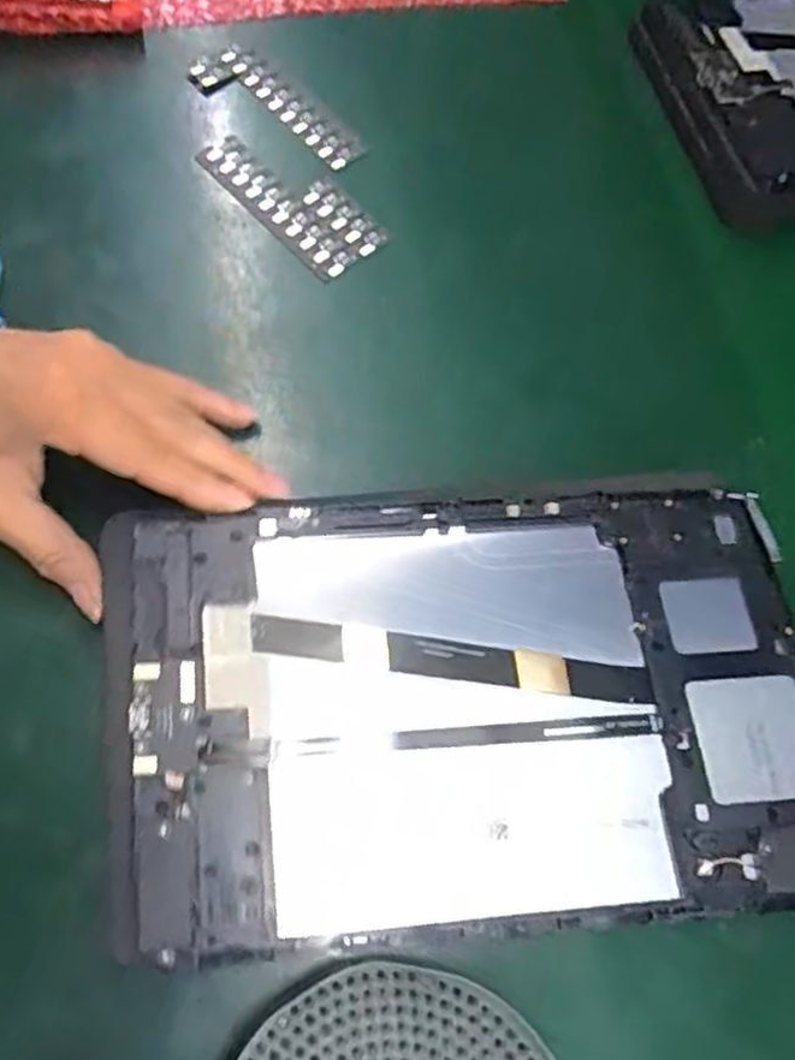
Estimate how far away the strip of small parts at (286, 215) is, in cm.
38.7
